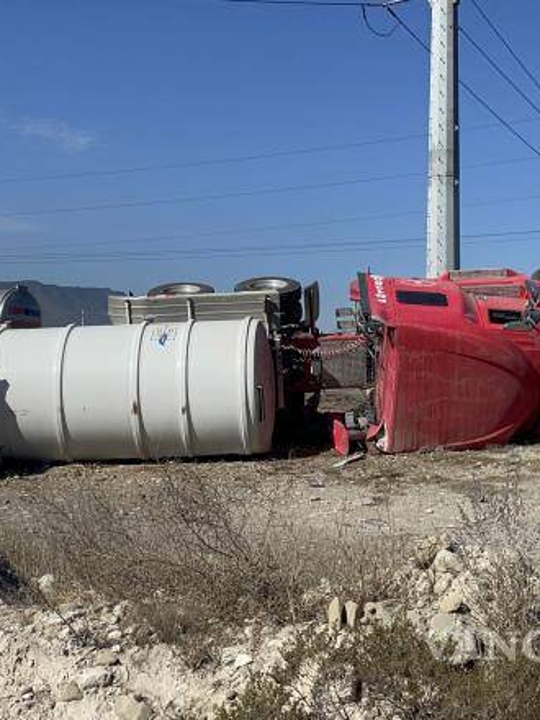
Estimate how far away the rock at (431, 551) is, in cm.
575.4
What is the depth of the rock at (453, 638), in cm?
448.0
